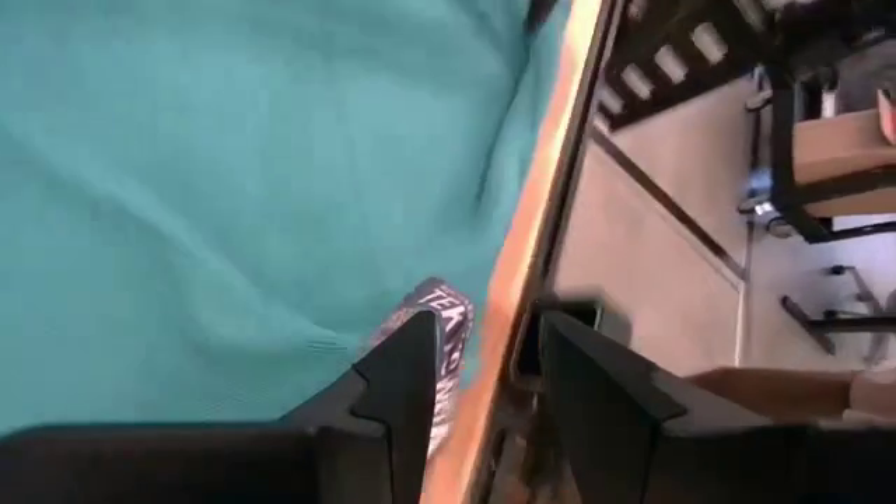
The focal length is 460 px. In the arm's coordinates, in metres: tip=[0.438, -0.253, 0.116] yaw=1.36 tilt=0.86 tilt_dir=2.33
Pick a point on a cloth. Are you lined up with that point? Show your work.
Cloth: at (266, 149)
Spot straight below the gripper: (331, 370)
Offset right in the image ≈ -0.041 m
Offset up in the image ≈ 0.099 m
Image right, in the arm's axes = (cos(yaw), sin(yaw)) = (cos(1.36), sin(1.36)) = (0.209, 0.978)
Image up, in the arm's axes = (-sin(yaw), cos(yaw)) = (-0.978, 0.209)
Move = offset right × image right + offset up × image up = -0.041 × (0.209, 0.978) + 0.099 × (-0.978, 0.209) = (-0.105, -0.019) m
Target = tip + move = (0.438, -0.253) + (-0.105, -0.019) = (0.333, -0.272) m
Length of the move = √((-0.105)² + (-0.019)²) = 0.107 m
Lined up (within 0.02 m)? 0.107 ≥ 0.02, so no
